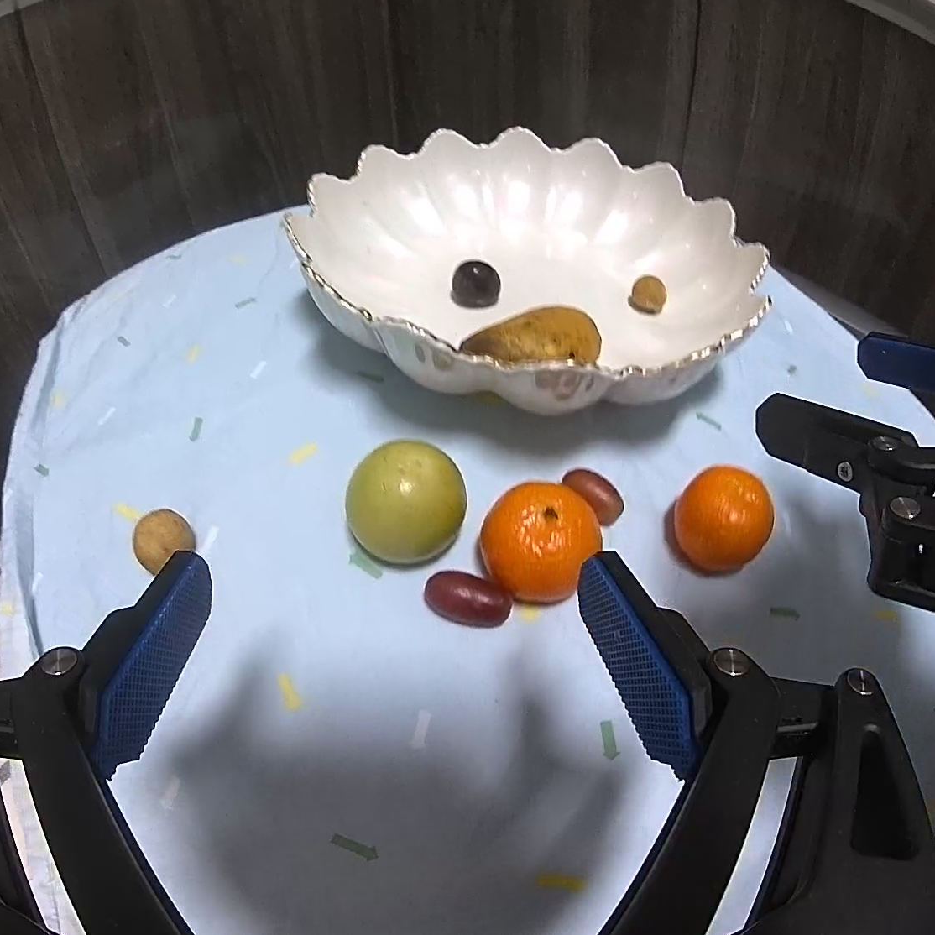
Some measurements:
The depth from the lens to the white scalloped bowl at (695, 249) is 29.0 cm.
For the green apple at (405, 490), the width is 4.5 cm.
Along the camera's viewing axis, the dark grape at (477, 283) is 28.9 cm out.
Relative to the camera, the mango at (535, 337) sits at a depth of 21.8 cm.
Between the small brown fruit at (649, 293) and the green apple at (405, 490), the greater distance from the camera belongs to the small brown fruit.
